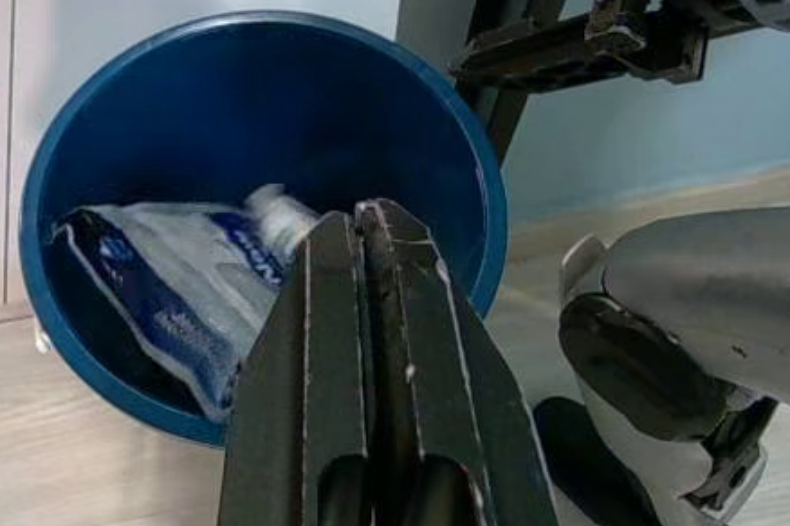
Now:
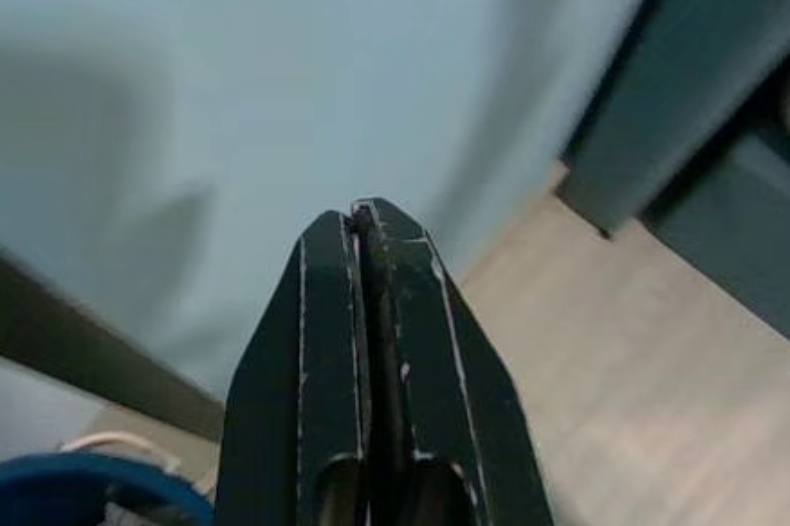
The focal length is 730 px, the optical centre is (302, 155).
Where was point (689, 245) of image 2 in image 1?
out of view
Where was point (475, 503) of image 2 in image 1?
on the gripper
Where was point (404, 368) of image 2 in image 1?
on the gripper
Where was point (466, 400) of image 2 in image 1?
on the gripper
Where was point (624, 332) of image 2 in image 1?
hidden
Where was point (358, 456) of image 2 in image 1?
on the gripper
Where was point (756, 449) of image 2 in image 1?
out of view
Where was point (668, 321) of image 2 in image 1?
out of view
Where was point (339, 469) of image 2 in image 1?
on the gripper
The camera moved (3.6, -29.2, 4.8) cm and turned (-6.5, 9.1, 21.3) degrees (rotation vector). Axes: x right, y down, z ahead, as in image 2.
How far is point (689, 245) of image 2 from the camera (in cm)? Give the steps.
Same point in image 1: out of view, so can't triangulate
Depth by eye: about 76.1 cm
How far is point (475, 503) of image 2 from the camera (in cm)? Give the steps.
Same point in image 1: it moves with the camera, so can't triangulate
Depth by eye: about 6.1 cm
